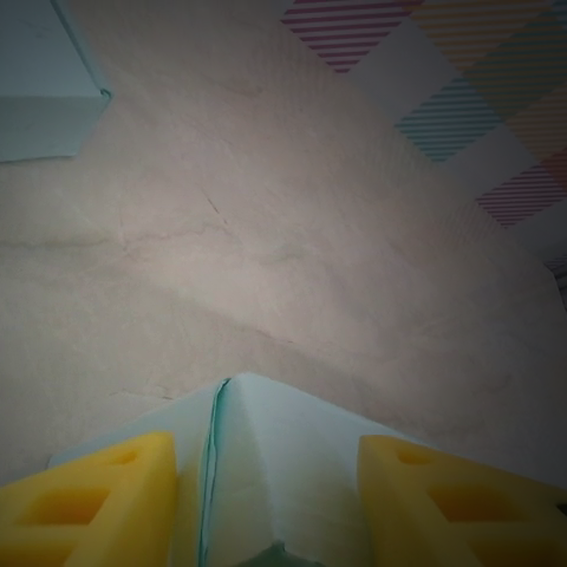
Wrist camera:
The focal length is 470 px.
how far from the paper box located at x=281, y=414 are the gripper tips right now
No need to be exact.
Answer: 14 millimeters, roughly.
